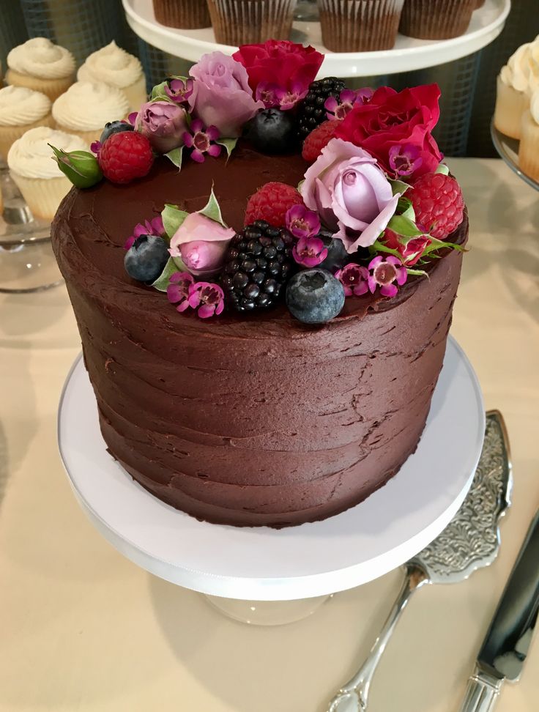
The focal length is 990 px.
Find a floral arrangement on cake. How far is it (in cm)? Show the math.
Location: (284, 228)
Endpoints: (58, 163), (463, 201)
Size in the image = √((463 − 58)² + (201 − 163)²) = 407 px
Real size ≈ 15.8 cm
Distance from the camera = focal length × real size ÷ size in the image = 990 × 15.8 ÷ 407 = 38.4 cm
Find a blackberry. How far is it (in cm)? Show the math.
Location: (257, 267)
Endpoints: (241, 310), (272, 225)
Size in the image = √((272 − 241)² + (310 − 225)²) = 90 px
Real size ≈ 3.4 cm
Distance from the camera = focal length × real size ÷ size in the image = 990 × 3.4 ÷ 90 = 37.4 cm
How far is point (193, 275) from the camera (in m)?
0.378
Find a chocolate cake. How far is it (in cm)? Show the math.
Location: (253, 363)
Endpoints: (52, 239), (418, 436)
Size in the image = √((418 − 52)² + (436 − 239)²) = 416 px
Real size ≈ 16.9 cm
Distance from the camera = focal length × real size ÷ size in the image = 990 × 16.9 ÷ 416 = 40.2 cm
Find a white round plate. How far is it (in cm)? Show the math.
Location: (292, 546)
Endpoints: (93, 519), (465, 493)
Size in the image = √((465 − 93)² + (519 − 493)²) = 373 px
Real size ≈ 16.5 cm
Distance from the camera = focal length × real size ÷ size in the image = 990 × 16.5 ÷ 373 = 43.8 cm
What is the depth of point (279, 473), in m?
0.412
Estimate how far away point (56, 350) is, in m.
0.641
